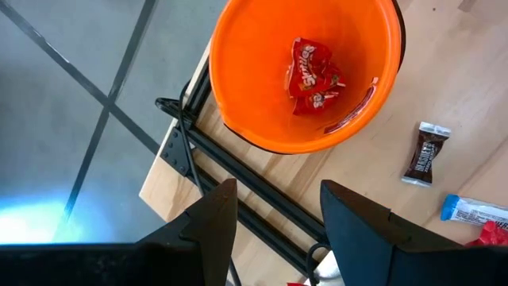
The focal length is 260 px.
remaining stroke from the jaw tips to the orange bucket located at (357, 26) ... 7 inches
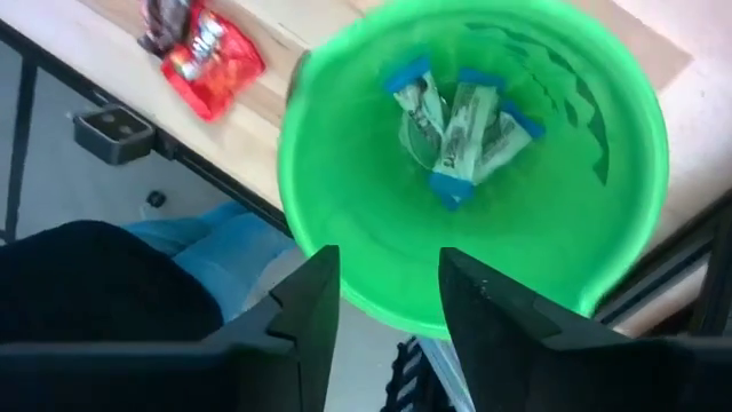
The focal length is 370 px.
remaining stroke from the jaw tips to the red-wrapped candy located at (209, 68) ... 9 inches
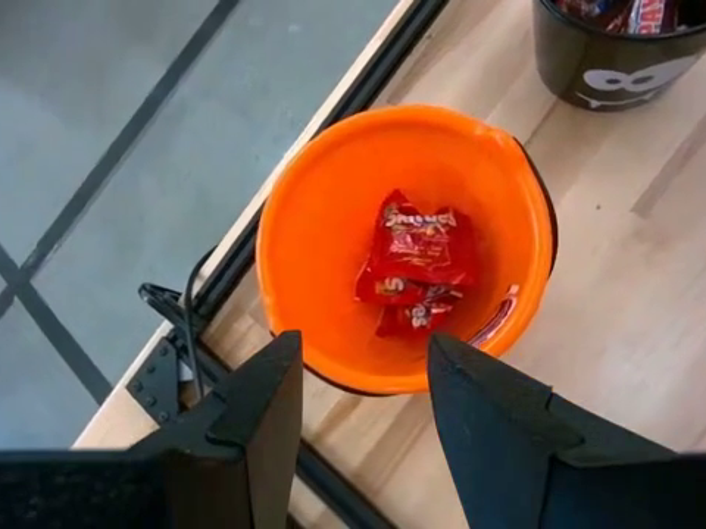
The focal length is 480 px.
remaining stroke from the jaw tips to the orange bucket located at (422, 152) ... 8 inches
